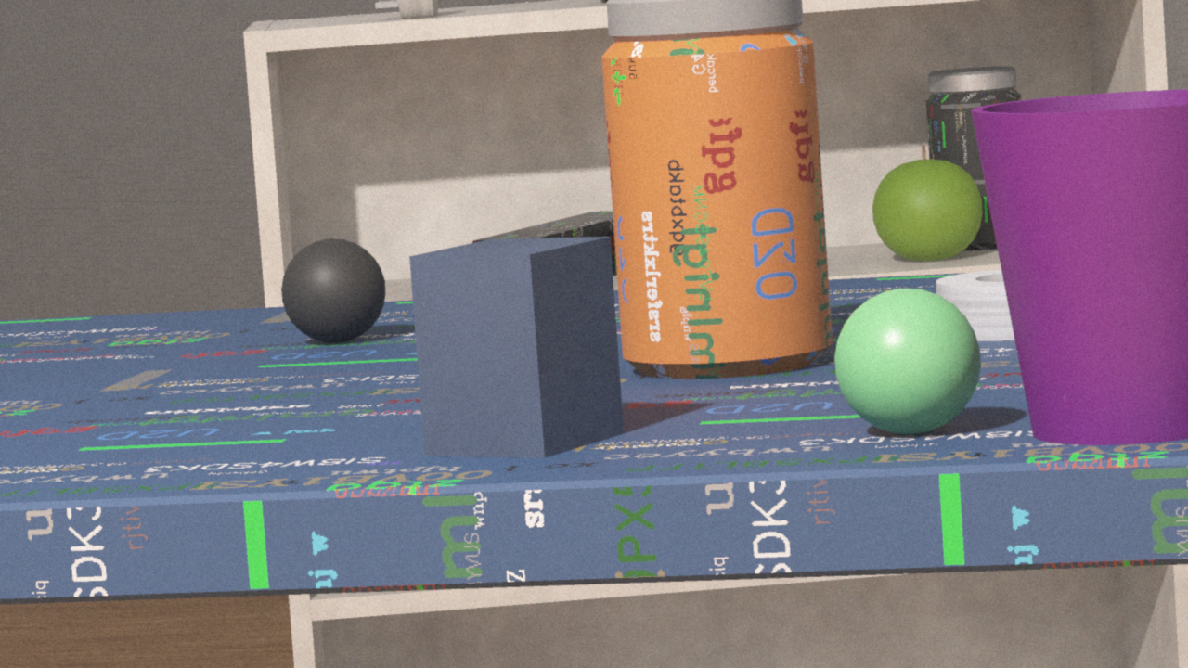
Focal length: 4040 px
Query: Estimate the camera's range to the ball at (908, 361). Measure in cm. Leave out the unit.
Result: 116.5
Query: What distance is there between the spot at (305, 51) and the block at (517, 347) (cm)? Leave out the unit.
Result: 172.7
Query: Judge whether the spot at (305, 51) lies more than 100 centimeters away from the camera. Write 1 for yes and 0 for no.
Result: 1
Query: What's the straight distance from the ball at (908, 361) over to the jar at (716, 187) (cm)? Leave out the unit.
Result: 18.9
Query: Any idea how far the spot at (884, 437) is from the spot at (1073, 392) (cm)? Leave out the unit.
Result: 6.9
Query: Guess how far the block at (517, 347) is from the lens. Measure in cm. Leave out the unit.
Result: 119.3
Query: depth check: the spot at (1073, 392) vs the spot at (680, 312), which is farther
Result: spot at (680, 312)
